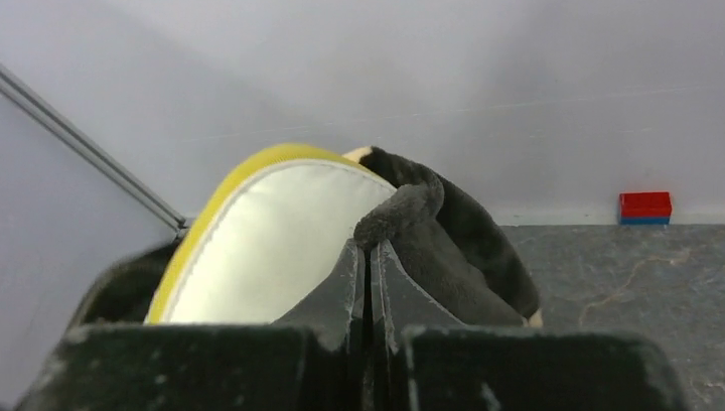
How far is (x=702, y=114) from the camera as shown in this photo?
0.503 m

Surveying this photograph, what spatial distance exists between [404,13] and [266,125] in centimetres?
31.3

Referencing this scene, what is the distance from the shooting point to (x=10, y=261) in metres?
0.775

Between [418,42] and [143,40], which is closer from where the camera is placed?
[418,42]

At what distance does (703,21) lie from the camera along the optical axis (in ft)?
1.380

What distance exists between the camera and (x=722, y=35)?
1.398 feet

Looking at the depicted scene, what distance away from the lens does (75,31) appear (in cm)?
64.6

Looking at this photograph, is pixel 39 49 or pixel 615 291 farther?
pixel 39 49

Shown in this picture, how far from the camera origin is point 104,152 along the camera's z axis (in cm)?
90.1

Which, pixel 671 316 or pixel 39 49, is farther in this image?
pixel 39 49

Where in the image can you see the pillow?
(272, 248)

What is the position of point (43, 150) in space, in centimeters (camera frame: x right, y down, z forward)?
(-59.4, -10.3, 82.0)

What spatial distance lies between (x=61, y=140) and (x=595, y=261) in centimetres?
97.2

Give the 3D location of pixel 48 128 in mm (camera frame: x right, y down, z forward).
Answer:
(-585, -144, 820)

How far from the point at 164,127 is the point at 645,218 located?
80.9 cm

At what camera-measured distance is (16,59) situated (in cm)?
72.8

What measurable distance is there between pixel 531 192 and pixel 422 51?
1.000 feet

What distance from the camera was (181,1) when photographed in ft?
1.827
